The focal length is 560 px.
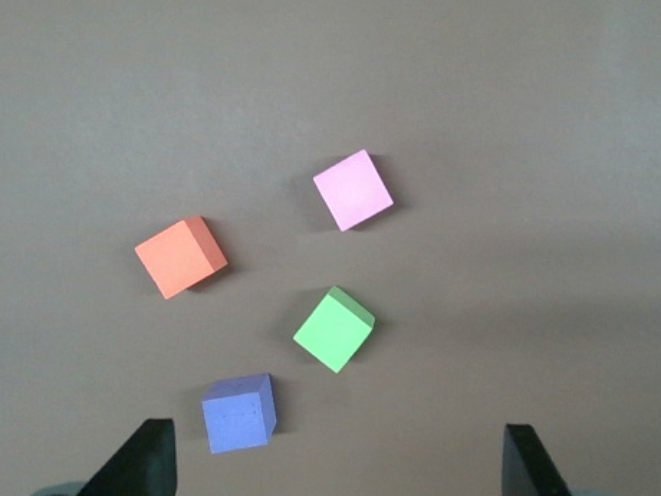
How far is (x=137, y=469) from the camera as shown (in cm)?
13.1

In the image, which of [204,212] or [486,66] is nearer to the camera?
[486,66]

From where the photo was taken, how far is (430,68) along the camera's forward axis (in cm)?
60.0

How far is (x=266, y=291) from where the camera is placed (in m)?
0.64

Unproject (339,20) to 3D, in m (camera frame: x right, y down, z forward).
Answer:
(0.011, -0.247, 0.602)

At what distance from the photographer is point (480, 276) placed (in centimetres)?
62.1

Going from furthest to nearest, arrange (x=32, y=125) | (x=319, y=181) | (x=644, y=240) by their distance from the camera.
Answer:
(x=32, y=125) → (x=644, y=240) → (x=319, y=181)

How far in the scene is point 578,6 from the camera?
0.58 meters

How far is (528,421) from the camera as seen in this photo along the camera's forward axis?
63.6 cm

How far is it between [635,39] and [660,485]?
0.52 metres

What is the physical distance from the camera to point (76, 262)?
25.82 inches

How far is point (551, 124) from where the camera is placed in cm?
59.7

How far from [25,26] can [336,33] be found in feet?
1.12

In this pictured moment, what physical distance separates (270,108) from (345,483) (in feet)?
1.45

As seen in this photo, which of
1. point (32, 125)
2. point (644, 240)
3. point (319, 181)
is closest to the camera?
point (319, 181)

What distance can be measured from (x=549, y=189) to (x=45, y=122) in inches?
22.30

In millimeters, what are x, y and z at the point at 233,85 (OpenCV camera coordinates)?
(-106, -179, 619)

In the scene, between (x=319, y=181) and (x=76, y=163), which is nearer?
(x=319, y=181)

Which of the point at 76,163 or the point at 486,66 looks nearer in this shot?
the point at 486,66

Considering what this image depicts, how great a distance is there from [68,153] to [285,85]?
0.25 m

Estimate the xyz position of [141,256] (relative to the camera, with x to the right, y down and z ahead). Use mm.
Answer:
(-193, 9, 589)

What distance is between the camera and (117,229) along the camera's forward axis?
648 mm

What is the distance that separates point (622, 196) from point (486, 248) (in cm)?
16.4
